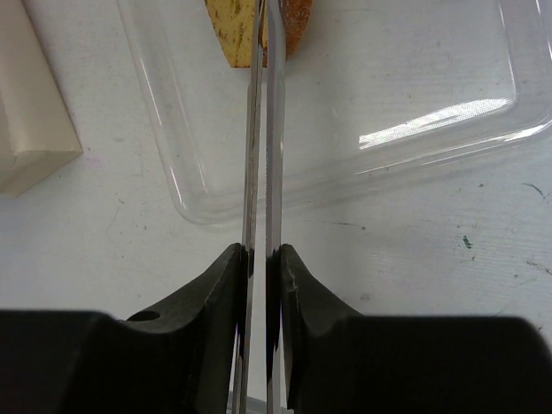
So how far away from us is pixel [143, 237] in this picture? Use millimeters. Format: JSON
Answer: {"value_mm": 304}
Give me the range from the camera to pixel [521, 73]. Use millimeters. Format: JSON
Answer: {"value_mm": 185}
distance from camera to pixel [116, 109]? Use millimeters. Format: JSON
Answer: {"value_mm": 293}
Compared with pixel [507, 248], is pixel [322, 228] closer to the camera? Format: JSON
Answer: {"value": false}
